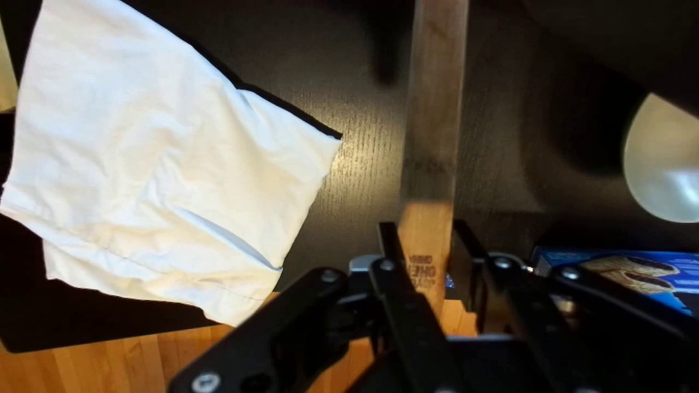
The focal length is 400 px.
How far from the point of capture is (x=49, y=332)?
0.818 meters

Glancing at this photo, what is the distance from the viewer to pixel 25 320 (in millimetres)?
803

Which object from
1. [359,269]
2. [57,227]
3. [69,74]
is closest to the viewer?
[359,269]

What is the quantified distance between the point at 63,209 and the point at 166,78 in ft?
0.539

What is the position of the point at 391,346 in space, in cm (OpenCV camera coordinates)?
(0.9, 3.4, 9.2)

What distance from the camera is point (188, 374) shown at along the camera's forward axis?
0.277ft

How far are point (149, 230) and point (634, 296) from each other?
38.9 centimetres

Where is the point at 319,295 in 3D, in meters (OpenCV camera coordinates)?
(-0.009, 0.027, 0.111)

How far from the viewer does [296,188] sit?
38.7 centimetres

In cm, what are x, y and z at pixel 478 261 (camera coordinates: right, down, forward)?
(4.1, 2.1, 13.2)

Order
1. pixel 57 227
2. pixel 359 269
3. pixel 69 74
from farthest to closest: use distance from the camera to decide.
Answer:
1. pixel 57 227
2. pixel 69 74
3. pixel 359 269

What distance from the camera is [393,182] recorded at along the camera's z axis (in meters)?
0.412

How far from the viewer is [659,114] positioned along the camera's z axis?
0.381m

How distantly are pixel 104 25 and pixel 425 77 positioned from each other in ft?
1.004

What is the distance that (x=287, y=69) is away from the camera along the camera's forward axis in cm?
36.1

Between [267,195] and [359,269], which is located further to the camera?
[267,195]

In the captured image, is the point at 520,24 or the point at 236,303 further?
the point at 236,303

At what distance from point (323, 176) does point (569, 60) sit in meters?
0.248

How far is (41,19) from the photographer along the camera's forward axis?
32.6 cm

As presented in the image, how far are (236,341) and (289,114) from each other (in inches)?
11.52

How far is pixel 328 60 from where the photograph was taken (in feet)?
1.177

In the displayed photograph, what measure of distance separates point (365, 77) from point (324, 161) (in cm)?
8.6
